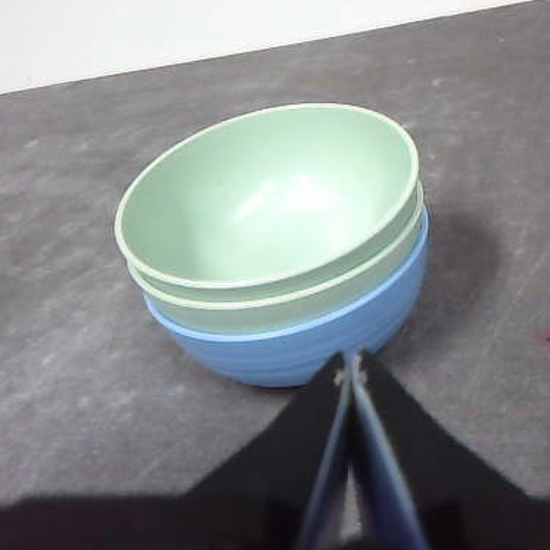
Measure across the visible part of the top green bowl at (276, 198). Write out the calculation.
Physical size ≈ 12.6 cm
Edge pixels: (117, 240), (416, 165)
Size in the image = √((416 − 117)² + (240 − 165)²) = 308 px
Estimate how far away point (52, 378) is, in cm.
35.5
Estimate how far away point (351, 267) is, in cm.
25.4
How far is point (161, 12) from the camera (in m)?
0.776
